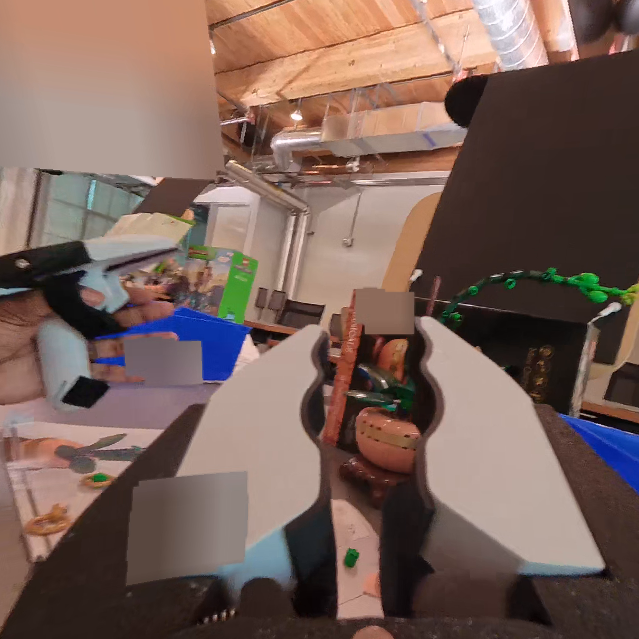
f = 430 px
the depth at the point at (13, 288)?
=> 12.4 inches
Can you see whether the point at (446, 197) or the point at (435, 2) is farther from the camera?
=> the point at (435, 2)
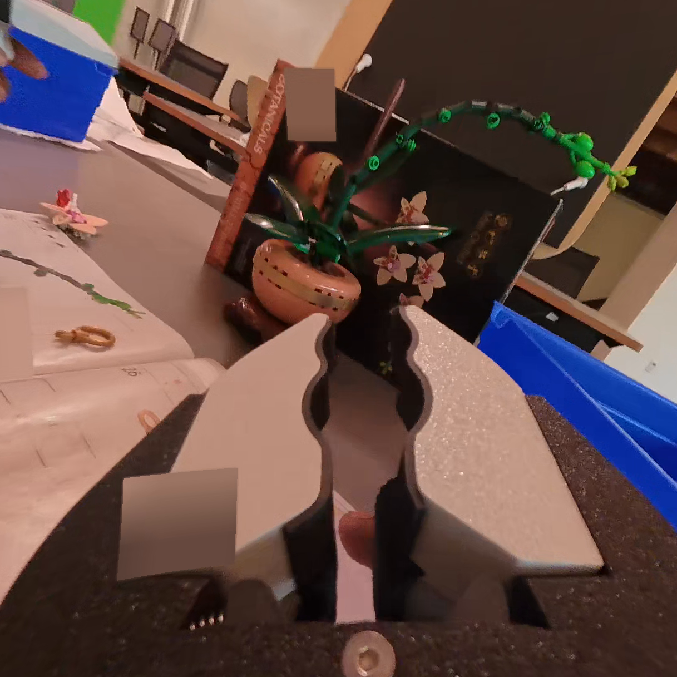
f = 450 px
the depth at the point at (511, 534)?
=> 2.5 inches
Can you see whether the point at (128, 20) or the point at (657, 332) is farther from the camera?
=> the point at (128, 20)
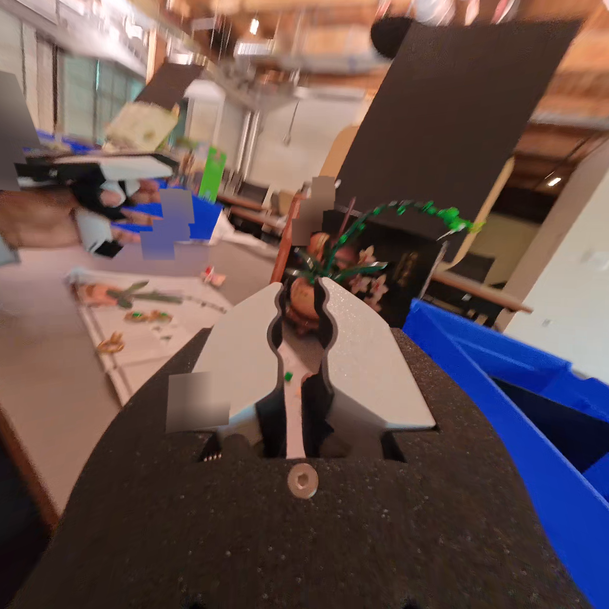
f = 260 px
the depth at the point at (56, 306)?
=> 10.3 inches
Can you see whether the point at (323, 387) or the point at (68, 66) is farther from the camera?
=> the point at (68, 66)
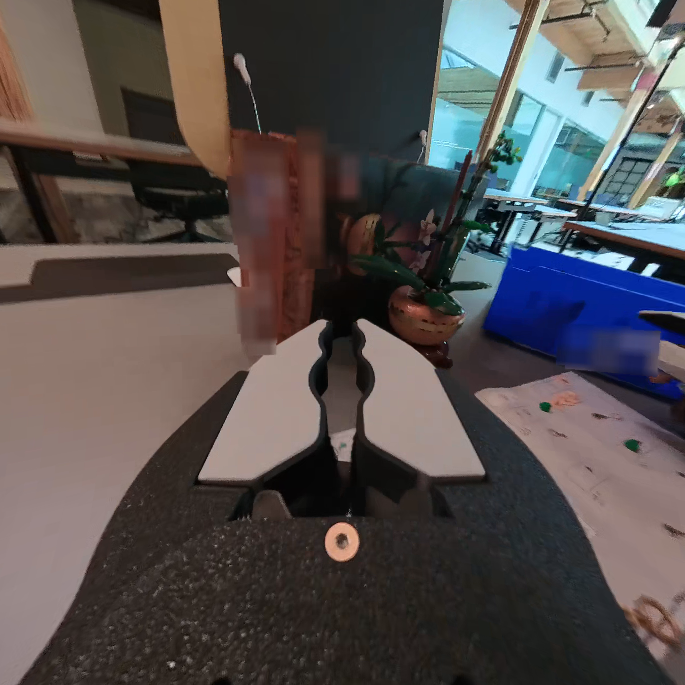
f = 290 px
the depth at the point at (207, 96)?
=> 10.4 inches
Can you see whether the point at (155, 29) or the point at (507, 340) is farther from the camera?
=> the point at (155, 29)
